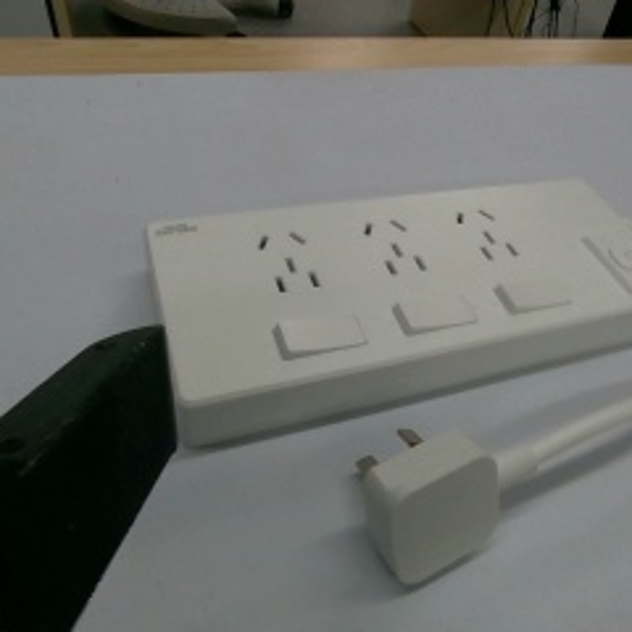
Operator: Distance from the white power strip at x=348, y=306 to the white plug at x=430, y=491?
Robot: ~3.0 inches
Operator: The white plug at x=430, y=491 — how wide is it in reality?
Robot: ~1.6 inches
Operator: Which is the closer of the two, the white power strip at x=348, y=306 or the white plug at x=430, y=491?
Robot: the white plug
